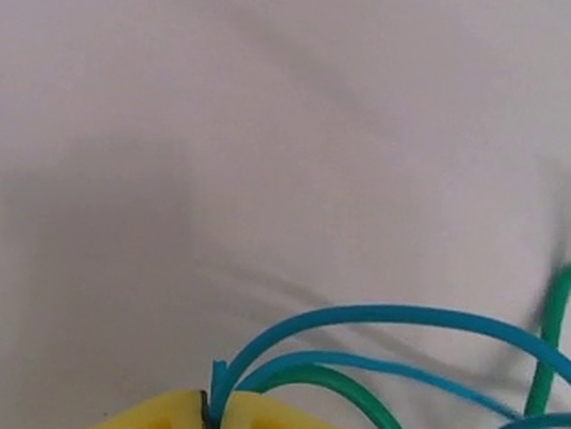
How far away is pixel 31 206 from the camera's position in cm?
10.8

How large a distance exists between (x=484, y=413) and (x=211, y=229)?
0.056 m

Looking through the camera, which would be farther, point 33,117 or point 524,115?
point 524,115

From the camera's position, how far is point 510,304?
0.423 ft

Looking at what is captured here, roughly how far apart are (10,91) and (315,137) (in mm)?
50

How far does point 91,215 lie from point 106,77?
0.072 feet

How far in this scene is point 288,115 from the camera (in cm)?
11.8

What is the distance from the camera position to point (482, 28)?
0.417ft

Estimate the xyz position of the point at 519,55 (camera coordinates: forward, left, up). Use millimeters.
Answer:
(129, -41, 28)

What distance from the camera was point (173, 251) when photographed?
0.114 meters

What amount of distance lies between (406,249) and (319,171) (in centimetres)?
2.0

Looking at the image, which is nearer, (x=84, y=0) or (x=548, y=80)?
(x=84, y=0)

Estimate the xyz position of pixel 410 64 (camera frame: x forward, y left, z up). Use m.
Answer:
(0.124, -0.021, 0.026)

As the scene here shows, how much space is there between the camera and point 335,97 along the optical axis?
0.120m

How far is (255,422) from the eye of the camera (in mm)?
85

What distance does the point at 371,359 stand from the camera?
122mm

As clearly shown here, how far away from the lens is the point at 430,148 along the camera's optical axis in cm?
12.5

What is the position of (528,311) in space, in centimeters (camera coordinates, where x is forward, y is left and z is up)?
(13.0, -4.1, -1.6)

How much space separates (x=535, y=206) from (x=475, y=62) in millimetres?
27

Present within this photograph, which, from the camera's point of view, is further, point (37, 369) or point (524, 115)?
point (524, 115)
